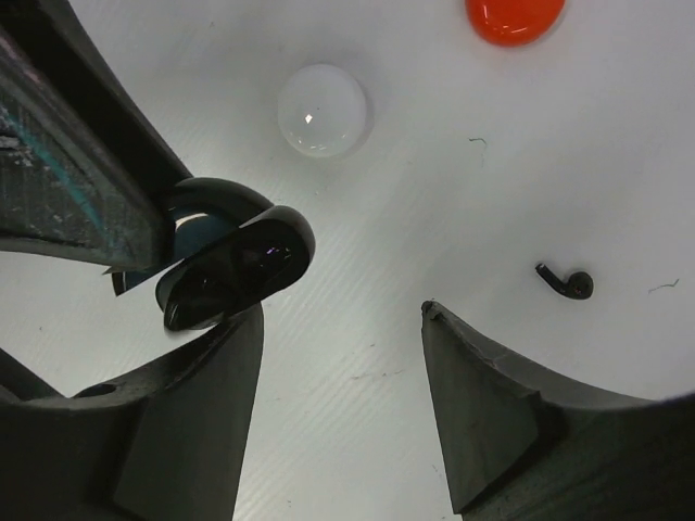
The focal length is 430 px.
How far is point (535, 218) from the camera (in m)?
0.24
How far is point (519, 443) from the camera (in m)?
0.07
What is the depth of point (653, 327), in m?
0.24
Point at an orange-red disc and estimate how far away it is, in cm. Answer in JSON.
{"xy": [507, 22], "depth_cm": 21.0}
